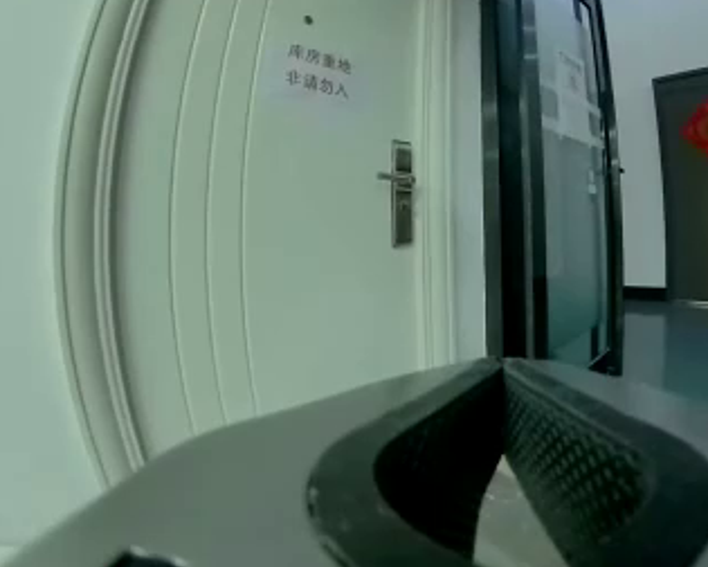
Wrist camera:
**What's the depth of the lock plate seen at (x=401, y=192) in this frame?**
106.4 centimeters

**What's the range from the camera to the paper notice seen at (x=313, y=70)?**
88.3 centimeters

**Ranking pixel (x=697, y=68) and pixel (x=598, y=392) by distance from the camera, which comes out farther?**
pixel (x=697, y=68)

**Pixel (x=403, y=174) — depth?**
105.2 centimeters

**What depth would a depth sensor at the camera report for pixel (x=428, y=113)?**
103.1 centimeters

**How far back from the lens is pixel (x=383, y=199)?**
104.5 centimeters

**Find the distance between pixel (x=318, y=163) and the camera.**
94.0 centimeters

**Kindly provide the distance between pixel (x=697, y=68) and the lock plate seen at (x=401, y=192).**
339.8 centimeters

